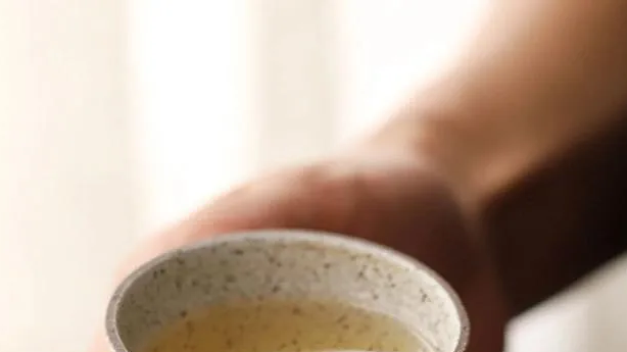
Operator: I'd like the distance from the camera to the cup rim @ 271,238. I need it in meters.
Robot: About 0.38 meters from the camera.
